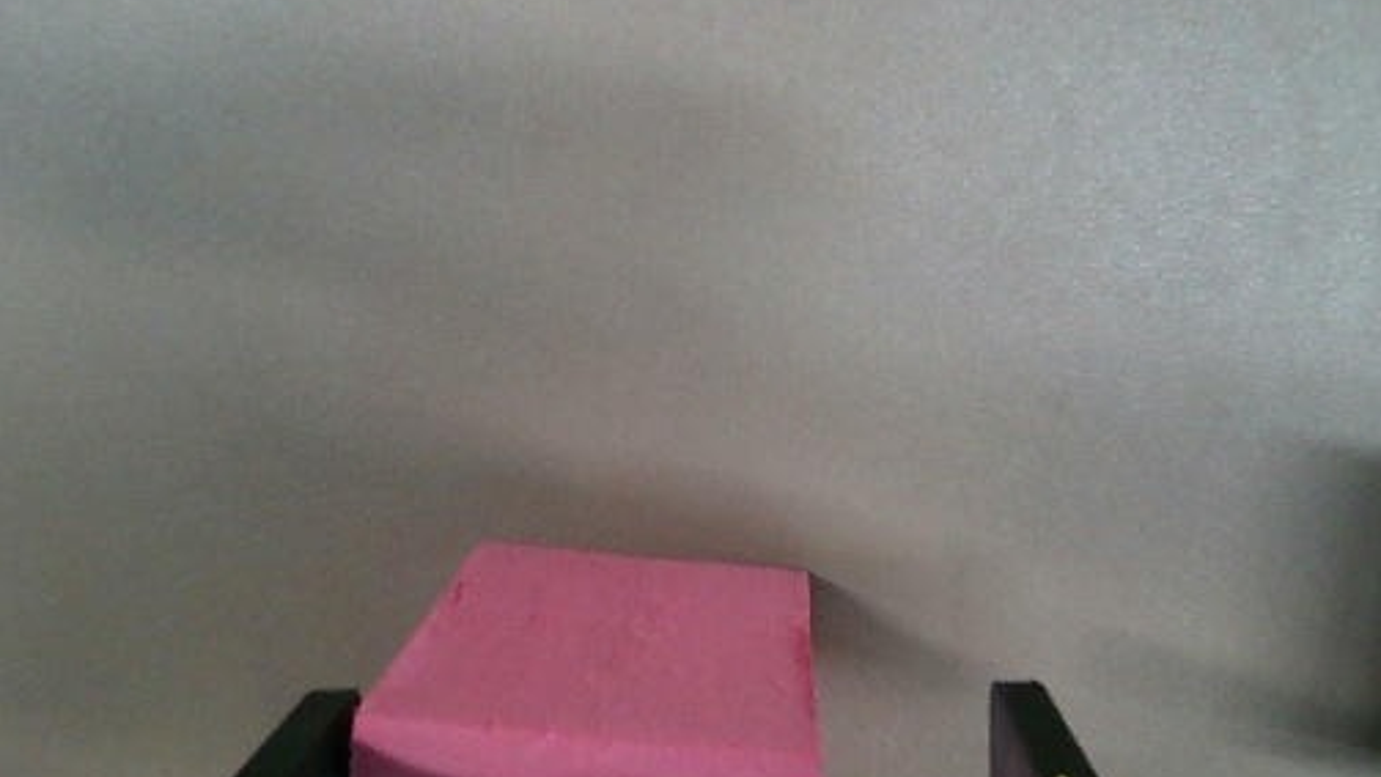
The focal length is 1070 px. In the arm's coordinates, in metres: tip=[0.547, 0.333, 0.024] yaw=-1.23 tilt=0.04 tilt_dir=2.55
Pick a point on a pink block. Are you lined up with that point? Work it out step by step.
Pink block: at (588, 767)
Going straight down, the gripper lands at: (680, 698)
Error right in the image ≈ -0.008 m
Error up in the image ≈ 0.007 m (as if seen from straight overhead; perspective puts the point's pixel below the landing spot)
Image right, in the arm's axes = (cos(yaw), sin(yaw)) = (cos(-1.23), sin(-1.23)) = (0.334, -0.942)
Image up, in the arm's axes = (-sin(yaw), cos(yaw)) = (0.942, 0.334)
Move = error right × image right + error up × image up = -0.008 × (0.334, -0.942) + 0.007 × (0.942, 0.334) = (0.004, 0.010) m
Goal = tip + move = (0.547, 0.333) + (0.004, 0.010) = (0.551, 0.343) m
Distance to move = √(0.004² + 0.010²) = 0.011 m
Lined up (within 0.02 m)? 0.011 < 0.02, so yes
